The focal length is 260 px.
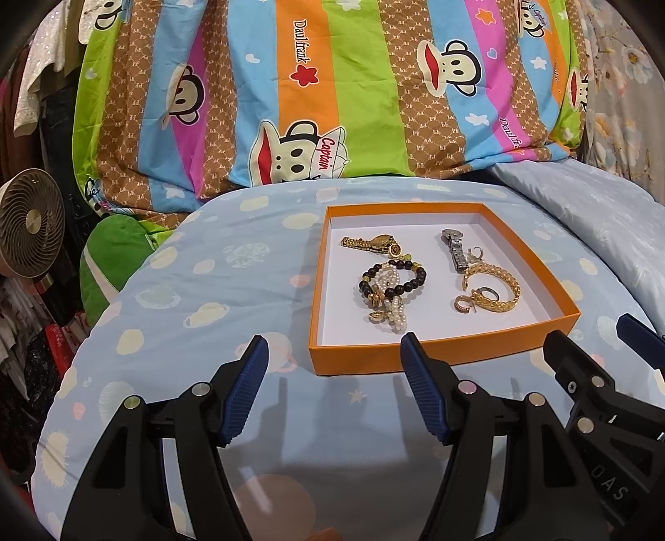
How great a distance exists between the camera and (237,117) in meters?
0.510

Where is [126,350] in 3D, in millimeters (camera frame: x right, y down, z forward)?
(-195, 76, 175)

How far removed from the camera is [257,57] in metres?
0.435

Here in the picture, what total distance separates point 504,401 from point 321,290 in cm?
15.3

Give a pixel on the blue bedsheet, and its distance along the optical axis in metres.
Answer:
[216, 291], 0.237 metres

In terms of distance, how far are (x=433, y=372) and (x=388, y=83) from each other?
636 millimetres

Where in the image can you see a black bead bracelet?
[393,280]

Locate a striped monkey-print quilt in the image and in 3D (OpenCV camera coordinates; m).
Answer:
(333, 96), at (0.002, -0.400, 0.492)

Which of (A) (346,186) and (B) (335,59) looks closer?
(A) (346,186)

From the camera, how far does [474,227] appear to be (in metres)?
0.299

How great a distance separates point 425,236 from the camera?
0.290 metres

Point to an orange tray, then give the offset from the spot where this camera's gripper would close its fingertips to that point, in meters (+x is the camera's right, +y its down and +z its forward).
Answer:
[463,349], offset (0.082, 0.015, 0.009)

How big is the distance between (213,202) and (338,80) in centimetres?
40.7

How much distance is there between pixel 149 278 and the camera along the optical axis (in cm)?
26.7

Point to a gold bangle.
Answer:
(497, 287)

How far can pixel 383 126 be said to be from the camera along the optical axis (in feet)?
1.634

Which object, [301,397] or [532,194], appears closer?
[301,397]

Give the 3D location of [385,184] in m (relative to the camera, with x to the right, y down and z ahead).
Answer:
(0.096, -0.157, 0.441)

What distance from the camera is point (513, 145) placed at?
48.6 cm

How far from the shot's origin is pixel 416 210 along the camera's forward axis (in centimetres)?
30.6

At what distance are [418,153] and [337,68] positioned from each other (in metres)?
0.298

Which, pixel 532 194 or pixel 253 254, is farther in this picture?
pixel 532 194

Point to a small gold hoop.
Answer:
(461, 304)
